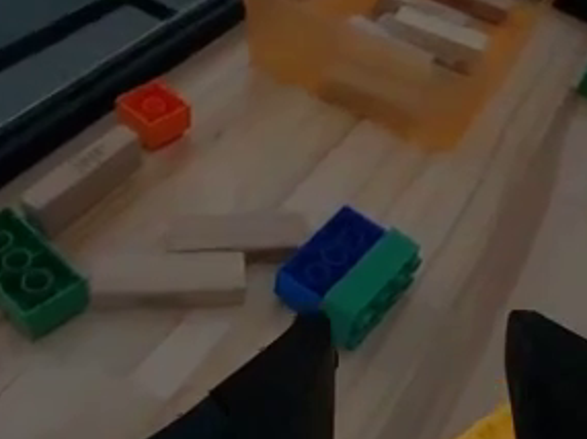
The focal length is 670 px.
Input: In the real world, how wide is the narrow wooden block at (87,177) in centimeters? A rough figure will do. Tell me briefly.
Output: Around 3 centimetres across.
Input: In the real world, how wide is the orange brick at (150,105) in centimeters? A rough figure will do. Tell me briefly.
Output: Around 4 centimetres across.
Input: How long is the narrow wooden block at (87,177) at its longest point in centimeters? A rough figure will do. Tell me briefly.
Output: About 7 centimetres, I think.
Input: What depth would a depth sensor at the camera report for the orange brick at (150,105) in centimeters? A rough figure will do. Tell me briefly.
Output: About 40 centimetres from the camera.
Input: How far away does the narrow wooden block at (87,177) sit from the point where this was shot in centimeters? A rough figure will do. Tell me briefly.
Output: Estimated at 36 centimetres.
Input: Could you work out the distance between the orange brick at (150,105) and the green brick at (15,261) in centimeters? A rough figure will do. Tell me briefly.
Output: Straight line: 13 centimetres.
